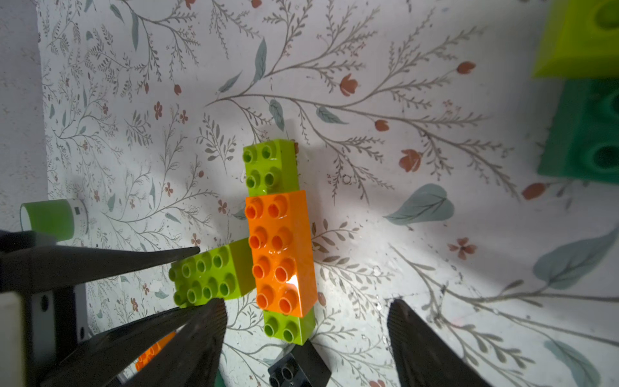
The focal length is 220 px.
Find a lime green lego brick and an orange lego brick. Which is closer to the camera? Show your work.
Lime green lego brick: at (269, 159), depth: about 13.8 cm
Orange lego brick: at (278, 218), depth: about 11.7 cm
Depths: 11.7 < 13.8
Closer to the camera: orange lego brick
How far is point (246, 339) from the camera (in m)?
0.198
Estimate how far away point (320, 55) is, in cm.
14.0
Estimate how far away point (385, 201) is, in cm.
12.9
